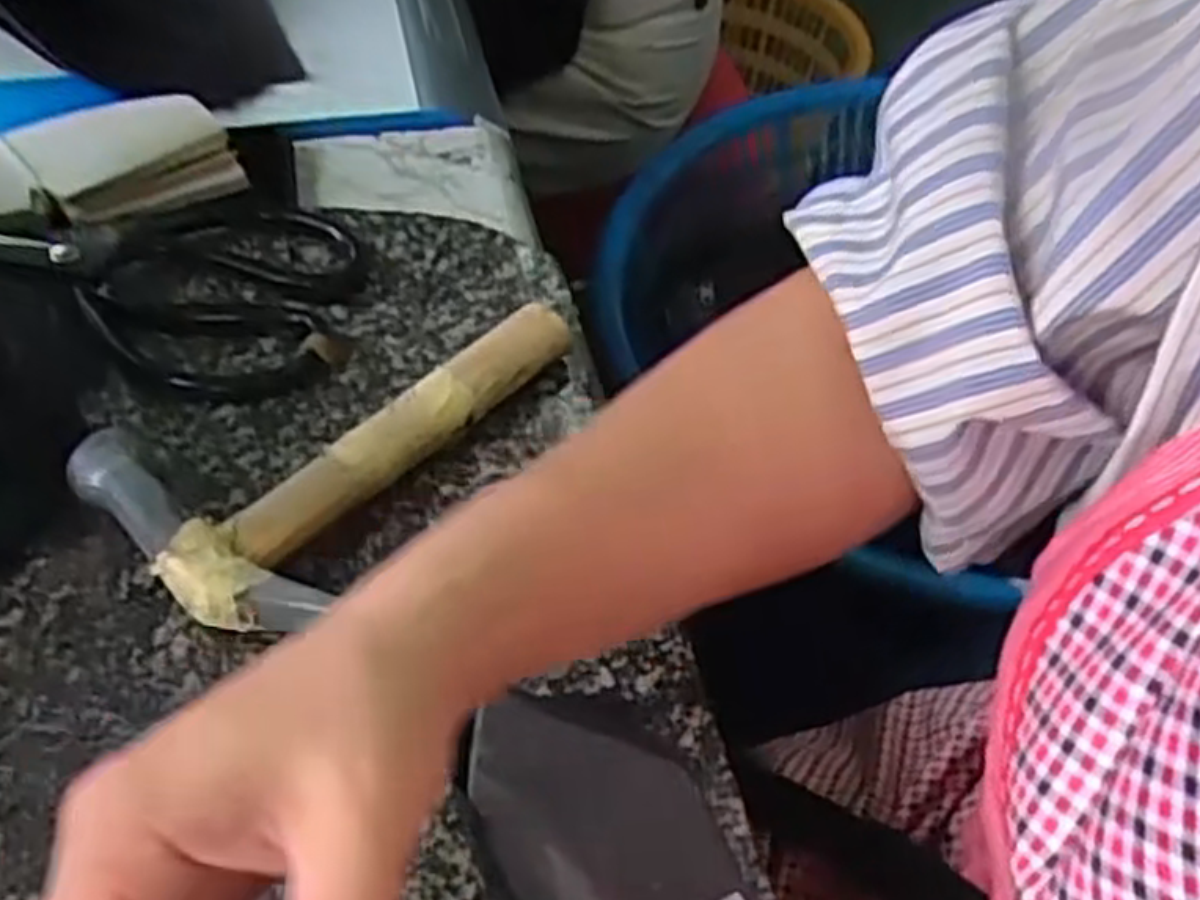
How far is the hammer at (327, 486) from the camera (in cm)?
40.7
